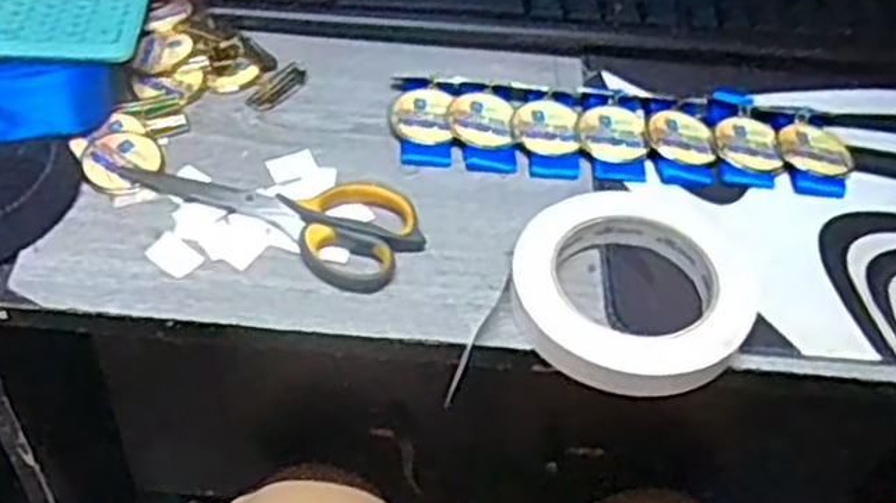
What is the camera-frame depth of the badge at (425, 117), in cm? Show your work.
Opposite edges: (422, 78), (422, 167)
Real size across the line of sight ≈ 5.1 cm
Size in the image = 167 - 78 = 89 px
Focal length ≈ 950 px
Depth = focal length * real size / size in the image = 950 * 5.1 / 89 = 54.4 cm
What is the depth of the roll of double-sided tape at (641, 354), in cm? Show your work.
Opposite edges: (512, 290), (758, 290)
Real size across the line of sight ≈ 12.1 cm
Size in the image = 758 - 512 = 246 px
Depth = focal length * real size / size in the image = 950 * 12.1 / 246 = 46.7 cm
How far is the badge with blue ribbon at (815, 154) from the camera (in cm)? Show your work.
Opposite edges: (814, 125), (814, 196)
Real size across the line of sight ≈ 4.0 cm
Size in the image = 196 - 125 = 71 px
Depth = focal length * real size / size in the image = 950 * 4.0 / 71 = 53.5 cm
